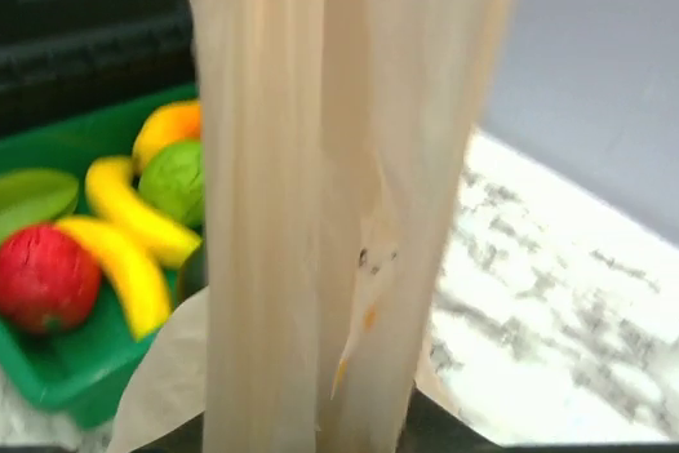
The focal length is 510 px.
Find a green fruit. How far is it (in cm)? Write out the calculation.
Pixel: (171, 185)
Edge pixels: (171, 145), (171, 217)
Apparent size = 217 - 145 = 72 px
Physical size ≈ 5.8 cm
Depth = focal length * physical size / apparent size = 510 * 5.8 / 72 = 41.1 cm
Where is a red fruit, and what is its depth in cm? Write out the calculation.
Pixel: (44, 278)
Edge pixels: (12, 323), (74, 241)
Apparent size = sqrt((74 - 12)^2 + (323 - 241)^2) = 103 px
Physical size ≈ 6.2 cm
Depth = focal length * physical size / apparent size = 510 * 6.2 / 103 = 30.7 cm
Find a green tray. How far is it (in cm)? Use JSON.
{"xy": [63, 387], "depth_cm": 25.5}
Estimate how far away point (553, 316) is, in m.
0.42
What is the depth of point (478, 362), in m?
0.38
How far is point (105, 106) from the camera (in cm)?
42.8
